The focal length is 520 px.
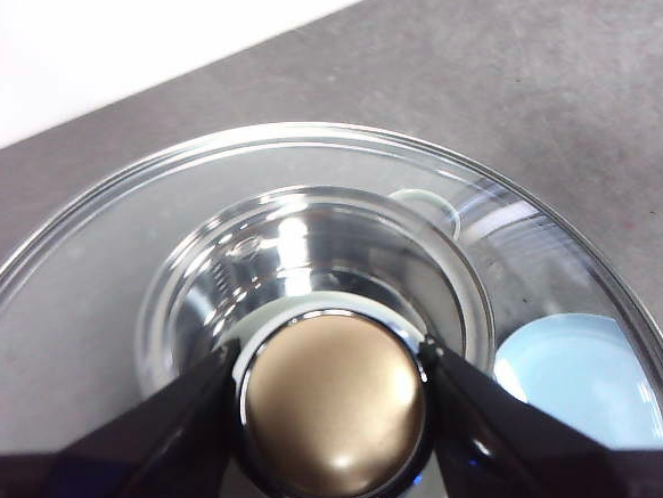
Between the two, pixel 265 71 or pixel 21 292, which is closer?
pixel 21 292

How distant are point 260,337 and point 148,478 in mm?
39

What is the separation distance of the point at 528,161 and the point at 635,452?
0.618 metres

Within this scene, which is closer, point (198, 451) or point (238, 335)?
point (198, 451)

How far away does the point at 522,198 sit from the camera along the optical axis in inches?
6.68

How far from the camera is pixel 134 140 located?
65.2 cm

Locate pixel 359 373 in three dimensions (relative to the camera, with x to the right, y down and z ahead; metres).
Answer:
(0.006, 0.025, 0.106)

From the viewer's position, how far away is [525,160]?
628 mm

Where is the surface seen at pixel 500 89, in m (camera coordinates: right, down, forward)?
(0.230, -0.217, 0.706)

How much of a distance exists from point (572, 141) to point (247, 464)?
64.9 cm

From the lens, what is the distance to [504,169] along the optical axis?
2.032ft

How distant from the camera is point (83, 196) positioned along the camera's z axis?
159 millimetres

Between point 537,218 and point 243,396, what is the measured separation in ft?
0.372

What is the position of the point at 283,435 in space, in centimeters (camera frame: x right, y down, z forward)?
(-0.9, 3.6, 10.1)

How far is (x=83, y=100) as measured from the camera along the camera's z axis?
68.1 cm

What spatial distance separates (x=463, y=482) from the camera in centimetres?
9.7

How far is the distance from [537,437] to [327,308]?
0.048m

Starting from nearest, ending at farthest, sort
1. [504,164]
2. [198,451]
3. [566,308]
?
[198,451] < [566,308] < [504,164]

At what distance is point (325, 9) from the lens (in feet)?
2.681

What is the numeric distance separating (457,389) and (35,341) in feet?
1.622

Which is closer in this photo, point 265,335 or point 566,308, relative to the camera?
point 265,335

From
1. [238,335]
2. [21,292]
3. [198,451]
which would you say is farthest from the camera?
[21,292]

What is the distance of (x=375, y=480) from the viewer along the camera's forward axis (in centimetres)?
9.9
